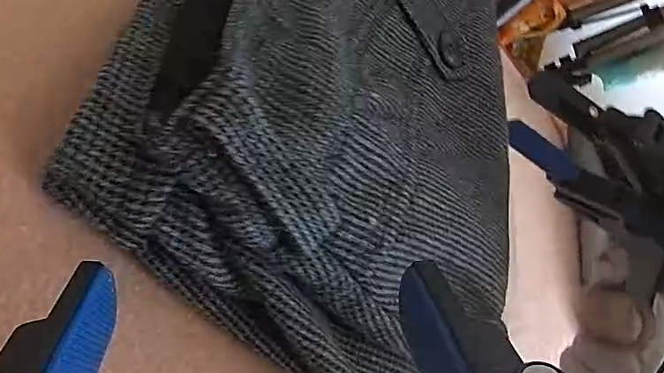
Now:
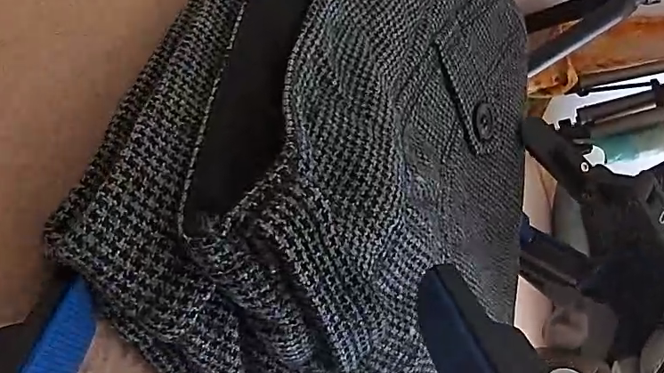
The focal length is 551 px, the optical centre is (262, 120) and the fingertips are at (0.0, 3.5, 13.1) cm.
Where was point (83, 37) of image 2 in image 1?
[64, 15]
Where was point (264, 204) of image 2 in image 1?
[202, 104]
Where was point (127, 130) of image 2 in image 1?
[99, 74]
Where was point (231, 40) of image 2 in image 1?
out of view
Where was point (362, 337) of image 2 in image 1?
[321, 218]
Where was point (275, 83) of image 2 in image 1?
[220, 21]
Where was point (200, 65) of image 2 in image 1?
[158, 19]
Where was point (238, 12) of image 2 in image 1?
out of view
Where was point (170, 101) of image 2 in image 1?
[132, 47]
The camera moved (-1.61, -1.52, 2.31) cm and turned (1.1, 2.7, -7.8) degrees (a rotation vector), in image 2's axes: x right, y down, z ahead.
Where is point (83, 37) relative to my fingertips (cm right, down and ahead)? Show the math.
Match in image 1: (64, 15)
Lens distortion: too large to triangulate
Depth ~ 11.4 cm
Right of the camera ~ -3.9 cm
Down from the camera ~ -1.8 cm
From the fingertips = (right, down, depth) - fingertips = (-3.9, -1.8, 11.4) - (0.0, 3.5, 13.1) = (-3.9, -5.3, -1.7) cm
Is that point where the fingertips would close? no
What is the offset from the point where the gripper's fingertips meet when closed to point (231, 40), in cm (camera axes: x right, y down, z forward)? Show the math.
Match in image 1: out of view, so can't triangulate
Depth ~ 12.6 cm
Right of the camera = (x - centre x) * depth / focal length = (231 - 262) * 12.6 / 551 = -0.7 cm
Down from the camera = (y - centre y) * depth / focal length = (40 - 120) * 12.6 / 551 = -1.8 cm
From the fingertips = (right, down, depth) - fingertips = (-0.7, -1.8, 12.6) - (0.0, 3.5, 13.1) = (-0.7, -5.3, -0.5) cm
Is that point where the fingertips would close? no
